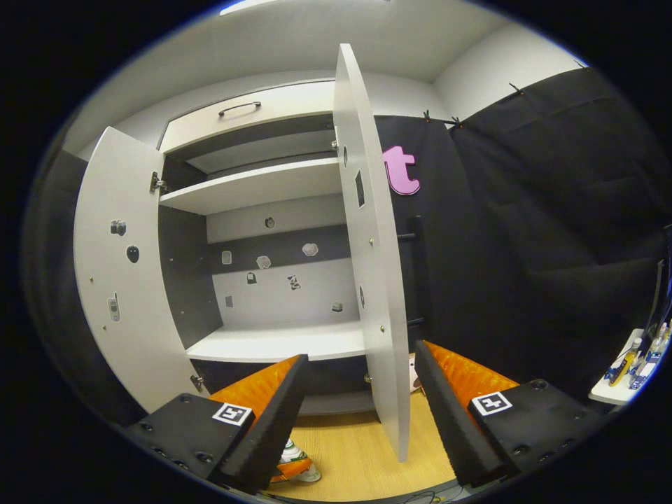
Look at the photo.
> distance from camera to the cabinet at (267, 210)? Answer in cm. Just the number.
78.0
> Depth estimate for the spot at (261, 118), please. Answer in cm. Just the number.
42.9
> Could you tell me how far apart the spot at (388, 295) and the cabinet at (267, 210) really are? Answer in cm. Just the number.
70.4
